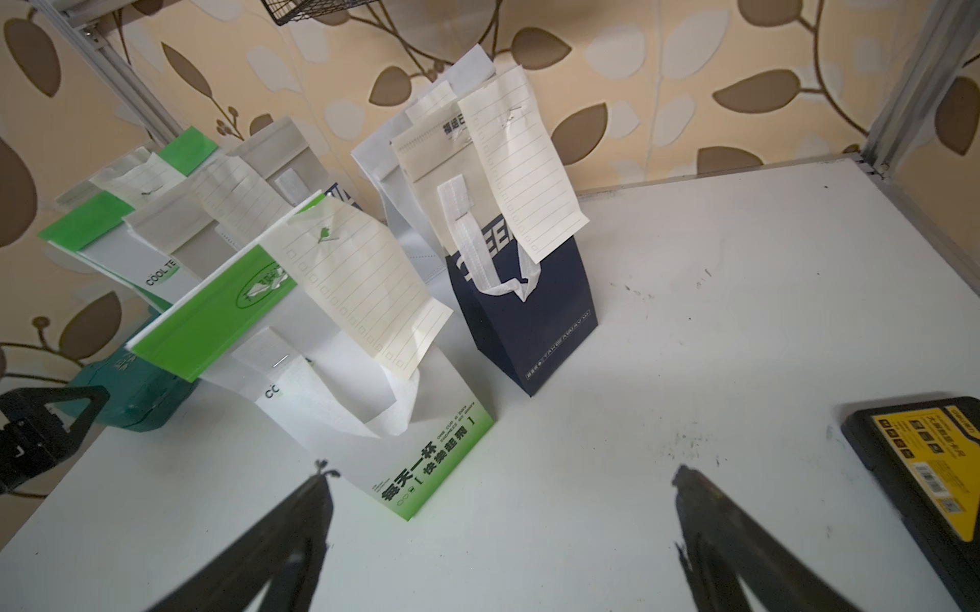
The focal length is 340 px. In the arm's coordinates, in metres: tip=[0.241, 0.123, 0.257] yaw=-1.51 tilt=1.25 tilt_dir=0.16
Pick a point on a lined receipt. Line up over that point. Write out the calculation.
Lined receipt: pixel (515, 149)
Going straight down, the gripper lands at: (585, 600)
Gap right in the image: about 0.006 m, after correcting for the viewing angle (in raw pixels, the point is left of the landing spot)
Gap up in the image: about 0.255 m
Image right, in the arm's axes = (cos(yaw), sin(yaw)) = (cos(-1.51), sin(-1.51)) = (0.061, -0.998)
Image up, in the arm's axes = (-sin(yaw), cos(yaw)) = (0.998, 0.061)
Move = gap right * image right + gap up * image up = 0.006 * (0.061, -0.998) + 0.255 * (0.998, 0.061) = (0.255, 0.010) m
Target = tip + move = (0.241, 0.123) + (0.255, 0.010) = (0.496, 0.133) m
Distance to move = sqrt(0.255^2 + 0.010^2) = 0.255 m
Lined up already (within 0.02 m)? 0.255 >= 0.02, so no
